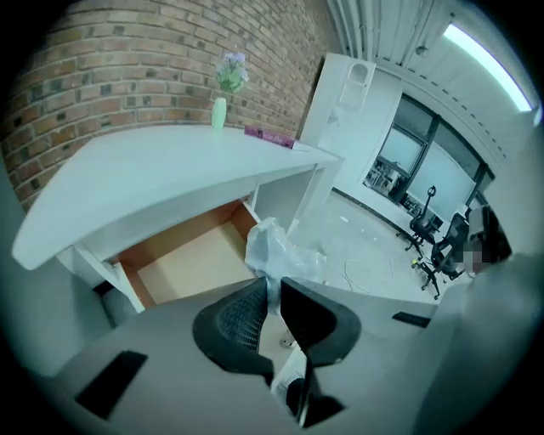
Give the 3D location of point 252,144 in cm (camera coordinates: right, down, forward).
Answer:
(-5.4, -19.0, 31.4)

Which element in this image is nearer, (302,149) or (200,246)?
(200,246)

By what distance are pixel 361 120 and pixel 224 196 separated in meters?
3.084

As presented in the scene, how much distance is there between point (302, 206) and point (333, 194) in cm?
170.7

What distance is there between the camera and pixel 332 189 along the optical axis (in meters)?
2.760

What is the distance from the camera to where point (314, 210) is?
5.899 ft

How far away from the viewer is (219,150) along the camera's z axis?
0.678 ft

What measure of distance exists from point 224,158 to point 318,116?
169.0cm

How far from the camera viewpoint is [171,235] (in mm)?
217

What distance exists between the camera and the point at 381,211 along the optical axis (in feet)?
7.856

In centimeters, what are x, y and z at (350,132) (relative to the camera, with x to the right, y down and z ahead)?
(157.0, -167.3, 208.2)

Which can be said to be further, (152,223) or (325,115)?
(325,115)

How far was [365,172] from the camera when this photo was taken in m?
2.274

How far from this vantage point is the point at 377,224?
2.086 metres

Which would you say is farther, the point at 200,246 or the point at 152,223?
the point at 200,246

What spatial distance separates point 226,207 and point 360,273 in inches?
55.53

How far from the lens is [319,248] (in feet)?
4.015
